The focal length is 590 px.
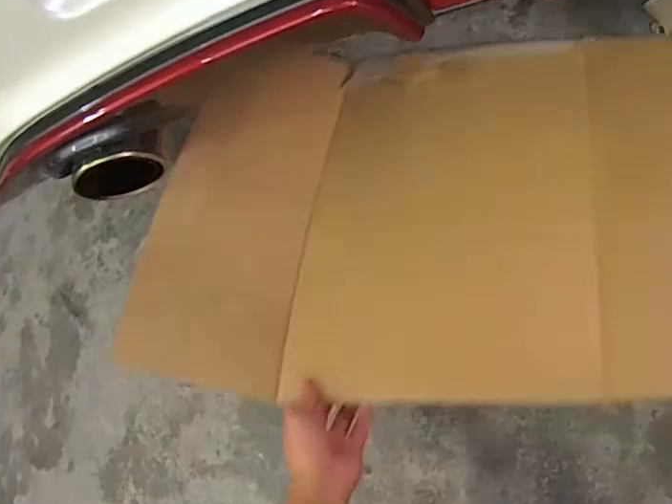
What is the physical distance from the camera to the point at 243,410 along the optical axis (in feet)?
2.531

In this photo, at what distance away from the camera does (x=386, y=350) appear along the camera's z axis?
0.607 metres

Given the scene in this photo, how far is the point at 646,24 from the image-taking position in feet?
2.392

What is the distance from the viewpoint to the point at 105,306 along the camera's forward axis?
947 millimetres

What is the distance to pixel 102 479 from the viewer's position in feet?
2.740

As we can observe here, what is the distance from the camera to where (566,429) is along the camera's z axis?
23.26 inches

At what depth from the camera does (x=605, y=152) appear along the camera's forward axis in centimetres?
62.3

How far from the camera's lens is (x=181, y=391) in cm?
83.0

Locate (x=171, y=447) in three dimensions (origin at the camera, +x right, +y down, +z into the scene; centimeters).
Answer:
(-25.5, 26.7, 79.8)

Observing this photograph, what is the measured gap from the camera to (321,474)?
518 millimetres
